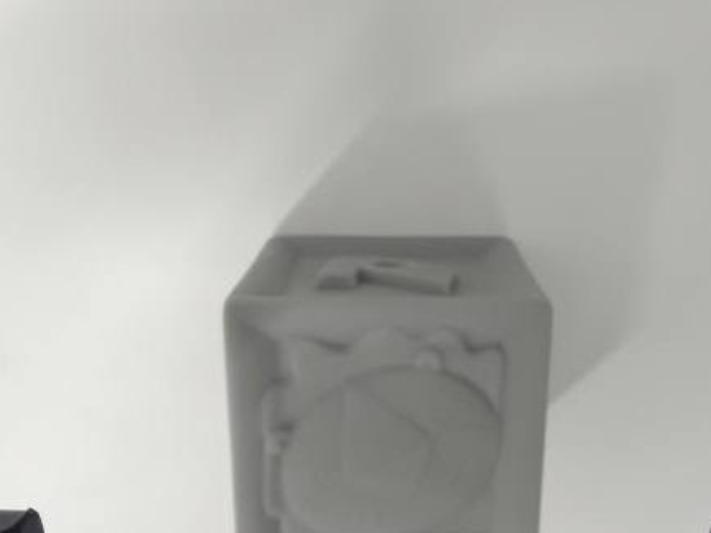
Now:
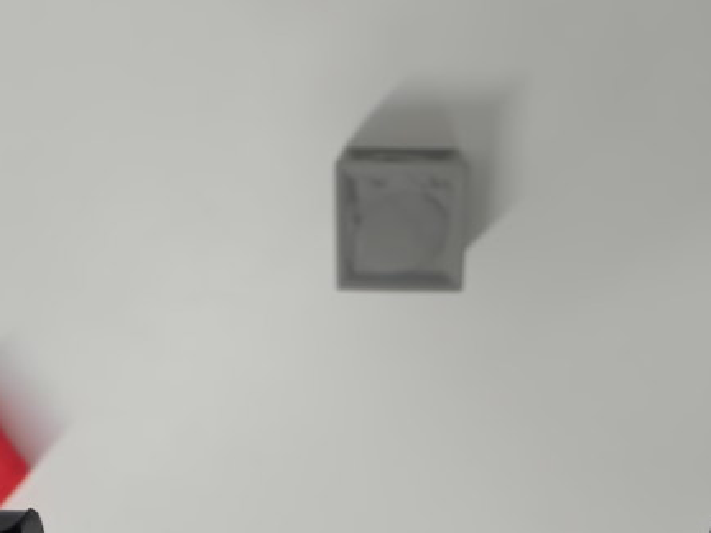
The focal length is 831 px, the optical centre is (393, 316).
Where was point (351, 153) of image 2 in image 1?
[280, 253]
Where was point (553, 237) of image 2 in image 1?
[697, 409]
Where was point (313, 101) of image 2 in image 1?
[206, 143]
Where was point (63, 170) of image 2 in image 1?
out of view
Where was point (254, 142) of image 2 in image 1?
[87, 227]
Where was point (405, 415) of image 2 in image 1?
out of view
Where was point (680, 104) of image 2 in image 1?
out of view
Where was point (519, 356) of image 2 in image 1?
out of view
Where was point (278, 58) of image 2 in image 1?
[129, 54]
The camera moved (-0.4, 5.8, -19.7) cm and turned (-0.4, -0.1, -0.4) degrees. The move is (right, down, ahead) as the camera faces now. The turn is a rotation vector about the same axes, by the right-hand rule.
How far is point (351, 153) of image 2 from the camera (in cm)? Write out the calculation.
Same point in image 1: (280, 253)
Lens distortion: small
Corrected for the turn = (280, 253) rotated by (0.4, 0.1, 0.4) degrees = (282, 246)
Shift in y = 246 - 153 = 93 px
Pixels from centre = 246 - 316 = -70 px
Depth = (focal length * move down - pixels from centre * move ahead) / shift = (831 * 5.8 - (-70) * (-19.7)) / 93 = (4819.8 - 1379) / 93 = 3440.8 / 93 = 37.0 cm
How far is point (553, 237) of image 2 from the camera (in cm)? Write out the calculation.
Same point in image 1: (697, 409)
Lens distortion: small
Corrected for the turn = (697, 409) rotated by (0.4, 0.1, 0.4) degrees = (698, 405)
Shift in y = 405 - 237 = 168 px
Pixels from centre = 405 - 316 = 89 px
Depth = (focal length * move down - pixels from centre * move ahead) / shift = (831 * 5.8 - 89 * (-19.7)) / 168 = (4819.8 - (-1753.3)) / 168 = 6573.1 / 168 = 39.1 cm
